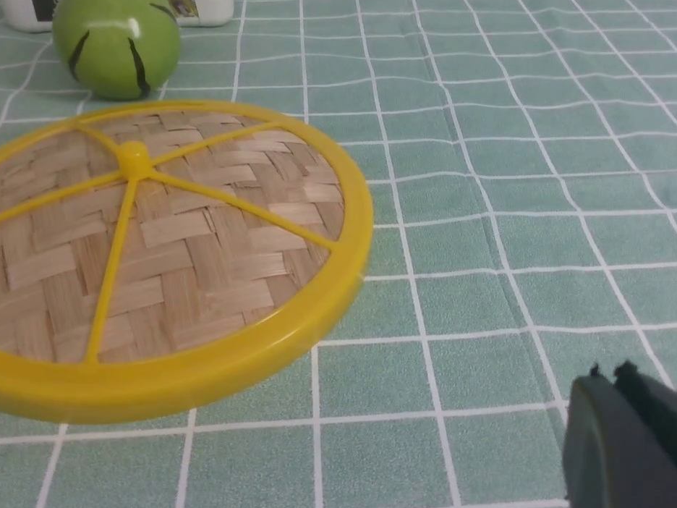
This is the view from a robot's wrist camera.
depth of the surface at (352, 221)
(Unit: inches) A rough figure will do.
~13in.
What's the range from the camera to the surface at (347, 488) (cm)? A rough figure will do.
~24cm.
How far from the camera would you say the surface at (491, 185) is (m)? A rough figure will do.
~0.37m.
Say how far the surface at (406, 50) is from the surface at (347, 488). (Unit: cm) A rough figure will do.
~36cm.
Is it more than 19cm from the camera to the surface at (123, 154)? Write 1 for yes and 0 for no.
1
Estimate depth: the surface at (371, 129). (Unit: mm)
~418mm.
